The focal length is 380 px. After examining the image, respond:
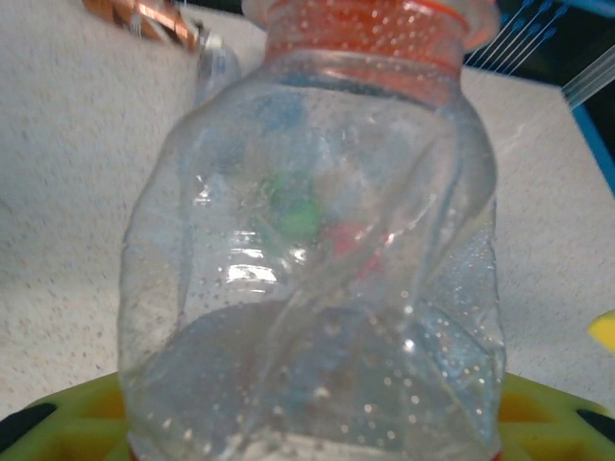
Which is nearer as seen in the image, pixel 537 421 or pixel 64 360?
pixel 537 421

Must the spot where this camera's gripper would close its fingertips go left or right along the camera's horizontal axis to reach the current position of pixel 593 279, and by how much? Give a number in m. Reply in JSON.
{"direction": "right", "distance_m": 0.425}

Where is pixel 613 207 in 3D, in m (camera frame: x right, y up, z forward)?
(0.535, 0.039, 0.646)

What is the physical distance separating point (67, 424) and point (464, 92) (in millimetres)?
712

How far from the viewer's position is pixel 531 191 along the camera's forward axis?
59.0 centimetres

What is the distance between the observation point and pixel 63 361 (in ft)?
0.991

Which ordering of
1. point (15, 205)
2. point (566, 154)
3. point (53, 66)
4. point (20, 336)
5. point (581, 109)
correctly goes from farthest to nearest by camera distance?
point (581, 109) → point (566, 154) → point (53, 66) → point (15, 205) → point (20, 336)

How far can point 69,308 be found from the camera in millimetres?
319

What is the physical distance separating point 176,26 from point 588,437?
0.516m

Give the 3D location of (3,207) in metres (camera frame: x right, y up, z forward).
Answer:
(-0.275, 0.020, 0.335)

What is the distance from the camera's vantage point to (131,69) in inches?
17.39

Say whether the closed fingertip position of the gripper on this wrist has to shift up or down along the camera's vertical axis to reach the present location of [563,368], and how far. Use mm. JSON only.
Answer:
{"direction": "down", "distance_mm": 139}

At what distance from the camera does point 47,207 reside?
1.140ft

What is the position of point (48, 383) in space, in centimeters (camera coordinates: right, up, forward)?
(-20.5, -12.2, 29.3)

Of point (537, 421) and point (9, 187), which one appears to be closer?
point (537, 421)

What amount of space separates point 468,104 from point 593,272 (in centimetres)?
32.4

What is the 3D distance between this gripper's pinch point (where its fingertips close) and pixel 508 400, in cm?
4.4

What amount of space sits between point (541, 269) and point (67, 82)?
645mm

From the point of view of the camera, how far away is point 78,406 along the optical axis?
63 millimetres

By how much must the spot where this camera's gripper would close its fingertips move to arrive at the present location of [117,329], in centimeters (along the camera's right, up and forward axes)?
(-16.4, -5.2, 22.6)

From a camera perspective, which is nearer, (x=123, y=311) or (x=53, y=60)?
(x=123, y=311)

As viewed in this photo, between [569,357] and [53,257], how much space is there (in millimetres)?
597

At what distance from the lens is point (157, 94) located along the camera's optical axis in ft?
1.440

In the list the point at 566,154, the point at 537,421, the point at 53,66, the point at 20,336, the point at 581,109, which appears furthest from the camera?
the point at 581,109

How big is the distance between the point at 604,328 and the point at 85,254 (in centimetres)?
40.4

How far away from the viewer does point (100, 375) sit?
0.306 m

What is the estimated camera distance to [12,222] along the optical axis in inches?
13.08
